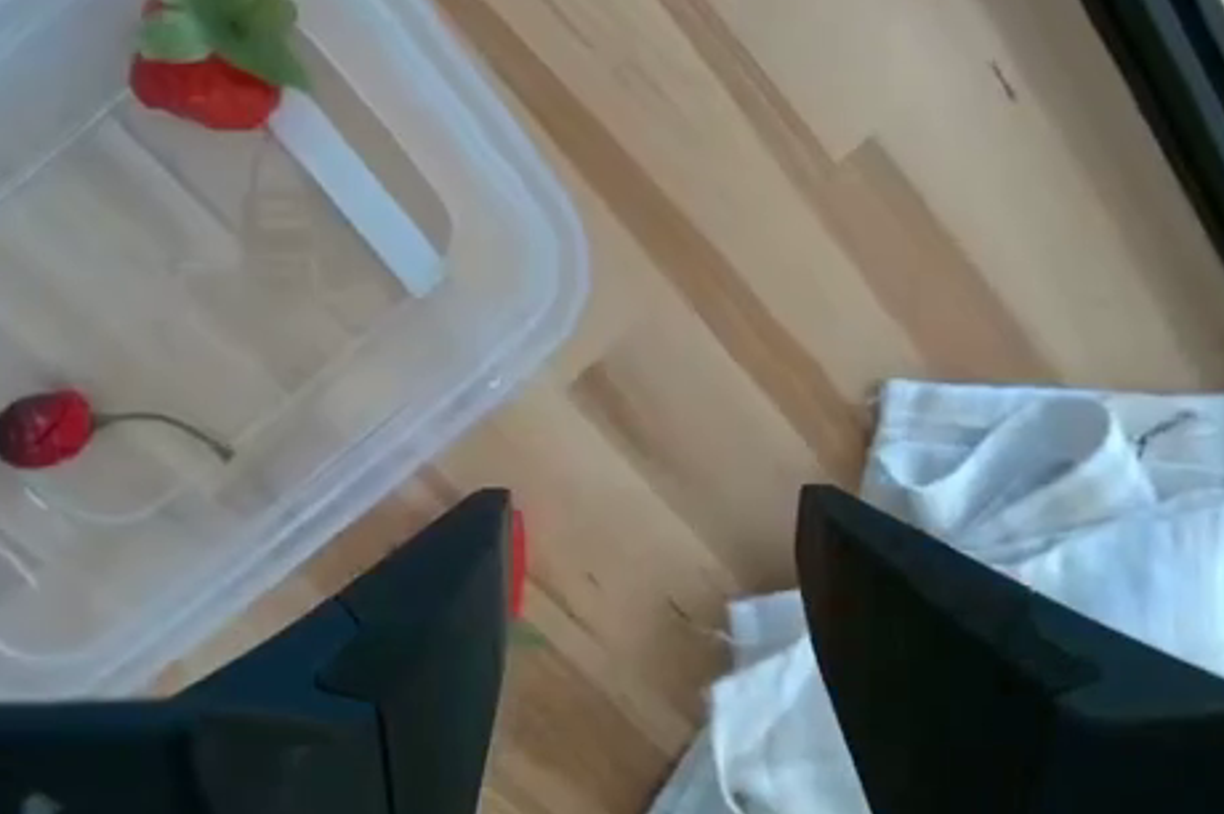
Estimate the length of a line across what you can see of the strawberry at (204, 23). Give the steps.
Physical size ≈ 3.2 cm
Opposite edges: (145, 23), (294, 23)
Size in the image = 294 - 145 = 149 px
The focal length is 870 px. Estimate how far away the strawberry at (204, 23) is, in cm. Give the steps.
Distance = focal length × physical size / size in the image = 870 × 3.2 / 149 = 18.7 cm
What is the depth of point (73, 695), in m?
0.24
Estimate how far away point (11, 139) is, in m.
0.20
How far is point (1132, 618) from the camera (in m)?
0.26
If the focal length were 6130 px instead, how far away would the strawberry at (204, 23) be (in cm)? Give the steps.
Distance = focal length × physical size / size in the image = 6130 × 3.2 / 149 = 131.7 cm
